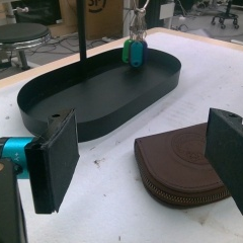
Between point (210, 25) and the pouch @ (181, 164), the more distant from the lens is point (210, 25).
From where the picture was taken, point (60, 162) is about 8.6 cm away.
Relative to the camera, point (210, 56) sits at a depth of 50.7 cm.
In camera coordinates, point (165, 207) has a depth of 20.2 cm.
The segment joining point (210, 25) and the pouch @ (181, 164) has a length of 345.2 cm.
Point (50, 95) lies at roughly 35.6 cm from the camera.
